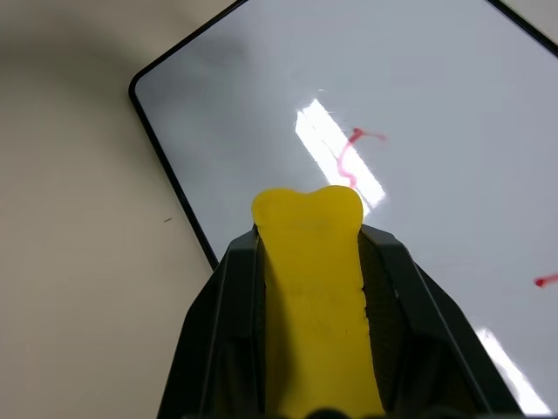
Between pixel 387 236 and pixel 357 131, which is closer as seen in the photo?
pixel 387 236

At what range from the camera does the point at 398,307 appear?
0.213ft

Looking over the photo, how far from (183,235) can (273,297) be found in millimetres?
125

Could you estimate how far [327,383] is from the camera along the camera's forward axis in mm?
78

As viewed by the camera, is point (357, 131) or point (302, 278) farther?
point (357, 131)

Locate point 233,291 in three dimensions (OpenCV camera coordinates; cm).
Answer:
(-0.8, 1.7, 6.9)

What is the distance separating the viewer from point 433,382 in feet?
0.205

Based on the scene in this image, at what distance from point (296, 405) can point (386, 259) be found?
0.125 feet

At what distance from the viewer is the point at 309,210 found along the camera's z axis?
0.096 meters

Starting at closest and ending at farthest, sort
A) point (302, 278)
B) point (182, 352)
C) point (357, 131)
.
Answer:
point (182, 352), point (302, 278), point (357, 131)

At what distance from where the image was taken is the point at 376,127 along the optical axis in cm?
18.7

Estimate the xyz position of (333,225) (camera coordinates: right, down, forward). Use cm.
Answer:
(1.6, 0.4, 9.4)

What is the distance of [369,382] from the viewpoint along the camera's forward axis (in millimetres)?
78

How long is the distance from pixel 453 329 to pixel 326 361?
30 millimetres

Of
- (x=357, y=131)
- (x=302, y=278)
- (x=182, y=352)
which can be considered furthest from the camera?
(x=357, y=131)

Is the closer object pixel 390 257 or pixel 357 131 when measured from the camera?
pixel 390 257

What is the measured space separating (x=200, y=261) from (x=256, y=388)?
0.448 feet

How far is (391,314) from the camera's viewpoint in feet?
0.223

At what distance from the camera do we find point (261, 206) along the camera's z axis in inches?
3.82

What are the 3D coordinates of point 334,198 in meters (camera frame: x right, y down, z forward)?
(0.017, -0.003, 0.098)

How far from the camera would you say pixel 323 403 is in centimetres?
7.6
